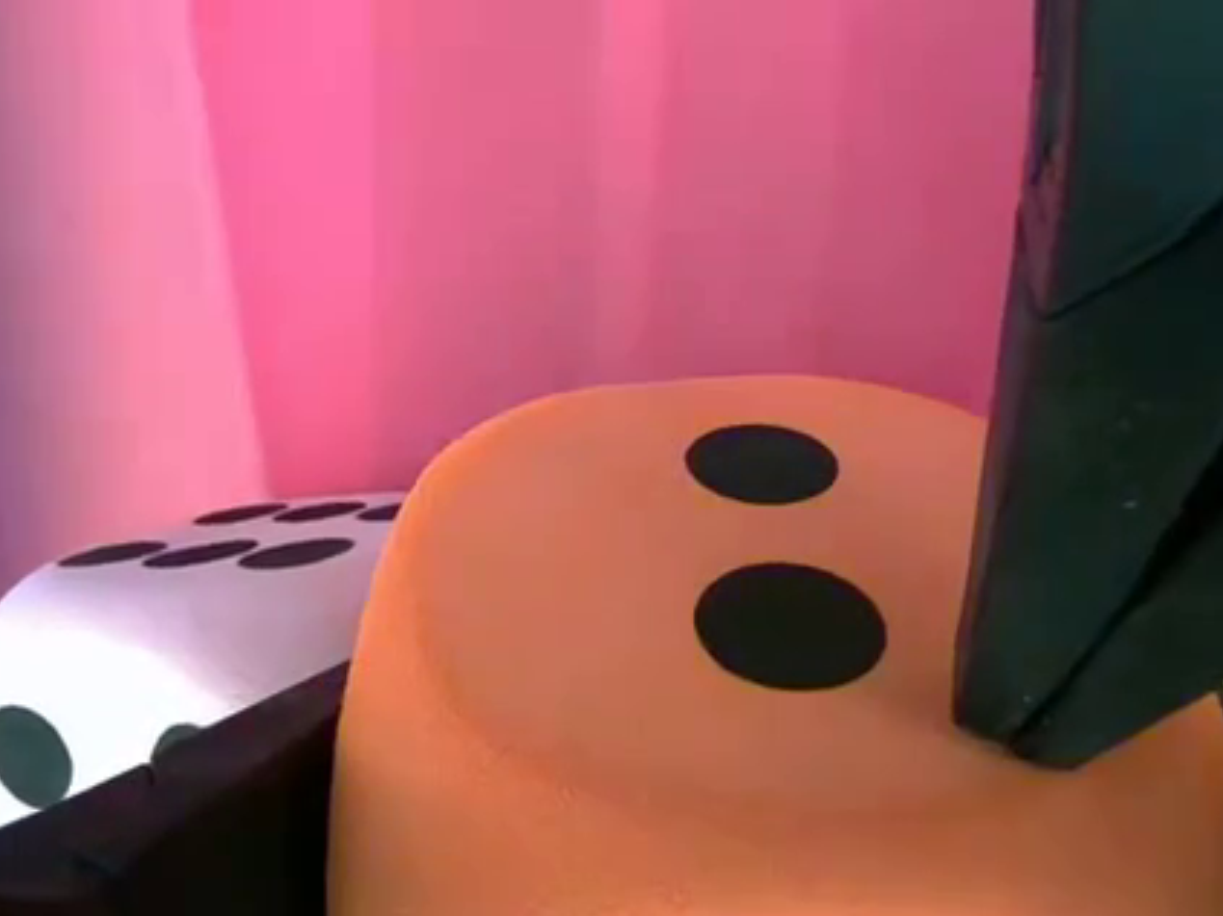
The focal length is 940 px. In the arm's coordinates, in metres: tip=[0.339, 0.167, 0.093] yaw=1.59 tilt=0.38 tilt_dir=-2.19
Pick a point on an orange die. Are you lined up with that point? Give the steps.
Orange die: at (764, 752)
Spot straight below the gripper: (742, 692)
Error right in the image ≈ 0.010 m
Error up in the image ≈ 0.007 m, ignoring height (the point only appears below the landing spot because of the viewpoint)
Image right, in the arm's axes = (cos(yaw), sin(yaw)) = (cos(1.59), sin(1.59)) = (-0.019, 1.000)
Image up, in the arm's axes = (-sin(yaw), cos(yaw)) = (-1.000, -0.019)
Move = error right · image right + error up · image up = 0.010 · (-0.019, 1.000) + 0.007 · (-1.000, -0.019) = (-0.007, 0.010) m
New position = tip + move = (0.339, 0.167) + (-0.007, 0.010) = (0.332, 0.177) m
Distance to move = √((-0.007)² + 0.010²) = 0.012 m
Lined up (within 0.02 m)? 0.012 < 0.02, so yes
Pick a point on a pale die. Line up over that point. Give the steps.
Pale die: at (99, 651)
Spot straight below the gripper: (742, 692)
Error right in the image ≈ -0.090 m
Error up in the image ≈ 0.000 m
Image right, in the arm's axes = (cos(yaw), sin(yaw)) = (cos(1.59), sin(1.59)) = (-0.019, 1.000)
Image up, in the arm's axes = (-sin(yaw), cos(yaw)) = (-1.000, -0.019)
Move = error right · image right + error up · image up = -0.090 · (-0.019, 1.000) + 0.000 · (-1.000, -0.019) = (0.002, -0.090) m
New position = tip + move = (0.339, 0.167) + (0.002, -0.090) = (0.341, 0.077) m
Distance to move = √(0.002² + (-0.090)²) = 0.090 m
Lined up to begin with (within 0.02 m)? 0.090 ≥ 0.02, so no
